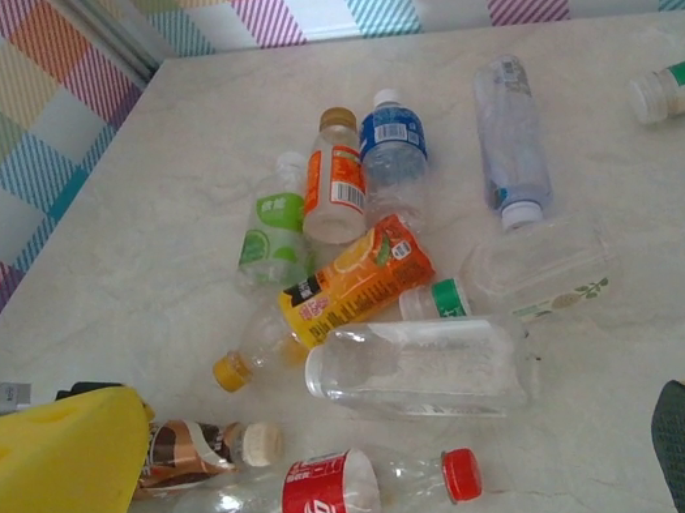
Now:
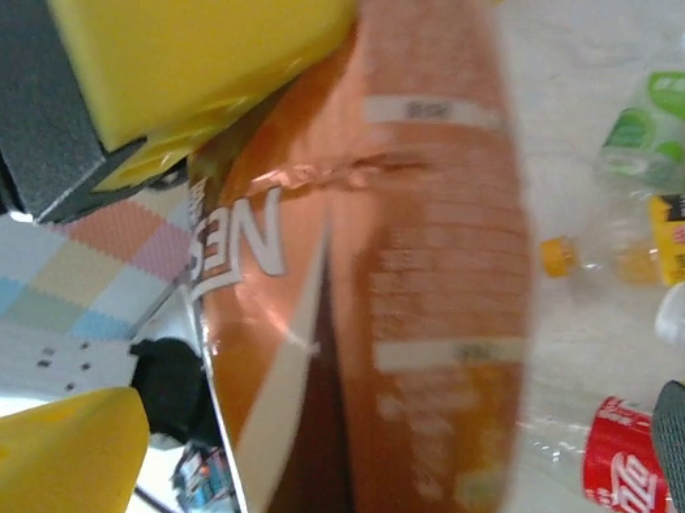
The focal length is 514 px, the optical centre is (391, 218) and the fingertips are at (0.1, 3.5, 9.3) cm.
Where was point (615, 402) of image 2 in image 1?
[298, 465]
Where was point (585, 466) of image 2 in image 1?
out of view
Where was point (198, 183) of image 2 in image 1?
out of view
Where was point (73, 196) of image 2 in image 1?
out of view
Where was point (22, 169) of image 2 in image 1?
out of view
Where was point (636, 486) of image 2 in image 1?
out of view
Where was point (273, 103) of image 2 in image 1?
out of view
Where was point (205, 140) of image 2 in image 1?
out of view
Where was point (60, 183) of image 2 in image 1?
out of view
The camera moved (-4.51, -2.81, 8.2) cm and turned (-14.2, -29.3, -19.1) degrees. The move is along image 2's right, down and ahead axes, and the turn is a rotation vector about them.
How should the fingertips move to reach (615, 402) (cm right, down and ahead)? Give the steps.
Match in image 1: (298, 465)
Lens distortion: small
Corrected for the turn = (298, 465) rotated by (14.2, 29.3, 19.1) degrees = (509, 326)
Shift in x = 509 - 615 = -106 px
Pixels from centre = 509 - 391 = 118 px
Depth = (focal length · move right - pixels from centre · move ahead) / shift = (514 · (-4.51) - 118 · 8.2) / (-106) = (-2318.14 - 967.6) / (-106) = -3285.74 / (-106) = 31.0 cm
Right of the camera = (x - centre x) · depth / focal length = (615 - 391) · 31.0 / 514 = 13.5 cm
Down from the camera = (y - centre y) · depth / focal length = (402 - 218) · 31.0 / 514 = 11.1 cm
Offset = (right, down, depth) - fingertips = (13.5, 11.1, 31.0) - (0.1, 3.5, 9.3) = (13.4, 7.6, 21.7) cm
Between the fingers? no
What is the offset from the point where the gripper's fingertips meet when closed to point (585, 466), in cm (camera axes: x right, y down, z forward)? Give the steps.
Match in image 1: out of view, so can't triangulate
Depth ≈ 28.6 cm
Right of the camera = (x - centre x) · depth / focal length = (585 - 391) · 28.6 / 514 = 10.8 cm
Down from the camera = (y - centre y) · depth / focal length = (466 - 218) · 28.6 / 514 = 13.8 cm
Offset = (right, down, depth) - fingertips = (10.8, 13.8, 28.6) - (0.1, 3.5, 9.3) = (10.7, 10.3, 19.3) cm
Between the fingers? no
